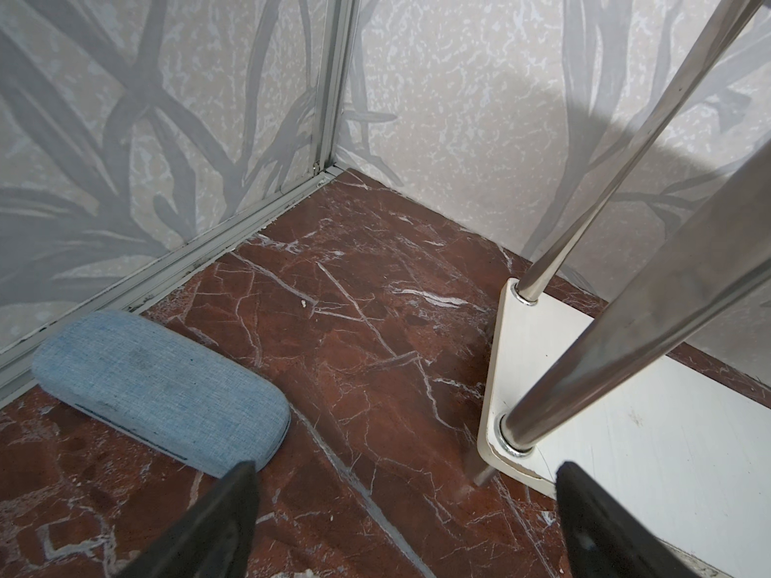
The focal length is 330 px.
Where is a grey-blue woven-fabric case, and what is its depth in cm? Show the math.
Location: (114, 366)
Edge pixels: (56, 334), (278, 447)
Span in pixels = √((278 − 56)² + (447 − 334)²) = 249 px
Actual span ≈ 15.7 cm
Distance from the camera = focal length × actual span / span in pixels = 330 × 15.7 / 249 = 20.8 cm
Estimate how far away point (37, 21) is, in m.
0.212
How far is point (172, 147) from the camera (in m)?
0.336
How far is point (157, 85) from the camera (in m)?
0.296
